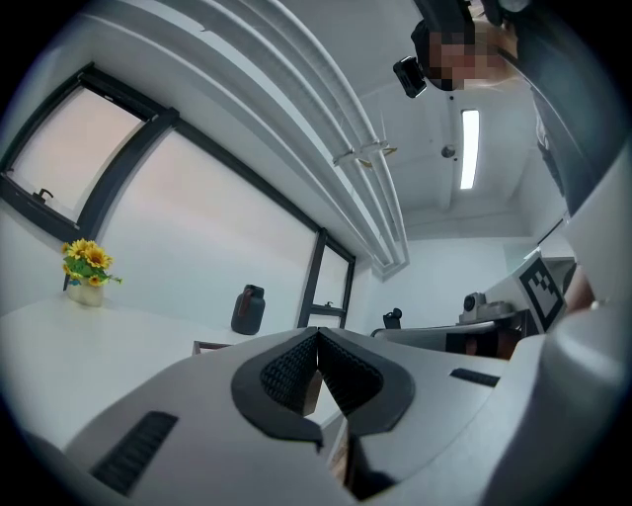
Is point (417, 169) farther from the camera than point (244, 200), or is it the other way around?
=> point (417, 169)
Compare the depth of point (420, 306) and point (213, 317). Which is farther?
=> point (420, 306)
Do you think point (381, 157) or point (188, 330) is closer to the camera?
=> point (188, 330)
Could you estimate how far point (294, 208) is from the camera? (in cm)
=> 139.4
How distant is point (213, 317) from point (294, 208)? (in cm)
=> 113.5
